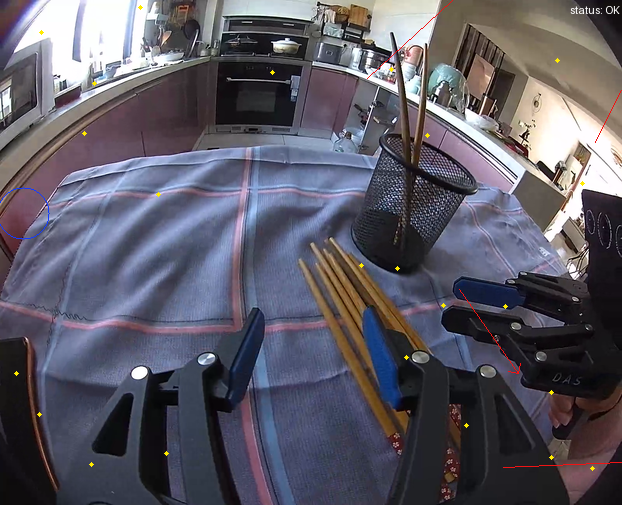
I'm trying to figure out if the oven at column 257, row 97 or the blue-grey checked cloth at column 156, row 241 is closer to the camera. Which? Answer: the blue-grey checked cloth
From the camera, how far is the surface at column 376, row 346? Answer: Estimated at 9.4 cm.
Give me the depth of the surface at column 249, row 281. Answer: About 16.7 cm from the camera.
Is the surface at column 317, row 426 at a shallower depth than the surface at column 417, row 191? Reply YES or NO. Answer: YES
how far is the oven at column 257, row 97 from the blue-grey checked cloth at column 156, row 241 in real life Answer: I get 219.1 cm.
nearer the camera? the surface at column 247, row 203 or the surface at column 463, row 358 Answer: Pretty sure it's the surface at column 463, row 358.
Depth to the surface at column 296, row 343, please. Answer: It's 14.4 cm away.
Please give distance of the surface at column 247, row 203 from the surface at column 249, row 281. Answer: 8.8 cm
